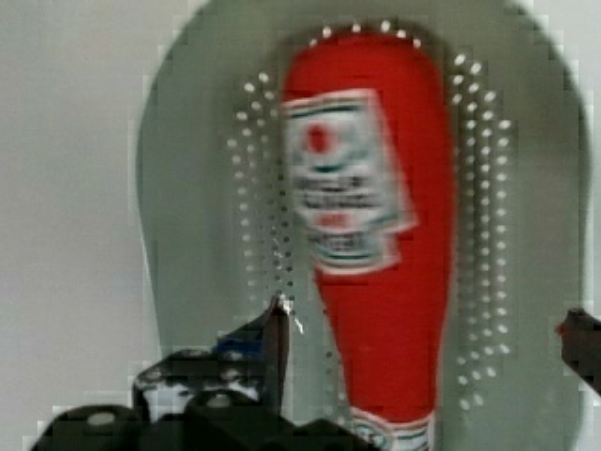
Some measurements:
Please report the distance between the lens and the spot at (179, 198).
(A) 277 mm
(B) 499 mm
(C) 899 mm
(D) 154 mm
A
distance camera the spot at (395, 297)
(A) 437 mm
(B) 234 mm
B
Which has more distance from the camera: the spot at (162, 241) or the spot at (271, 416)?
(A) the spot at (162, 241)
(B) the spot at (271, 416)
A
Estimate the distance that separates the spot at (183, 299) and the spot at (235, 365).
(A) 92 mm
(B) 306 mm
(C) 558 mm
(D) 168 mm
D
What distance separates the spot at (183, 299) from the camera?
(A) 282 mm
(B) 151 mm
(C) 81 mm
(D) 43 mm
A
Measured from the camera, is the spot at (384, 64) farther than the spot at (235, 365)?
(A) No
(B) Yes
B
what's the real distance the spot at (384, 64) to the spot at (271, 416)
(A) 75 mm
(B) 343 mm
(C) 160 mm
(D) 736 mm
C
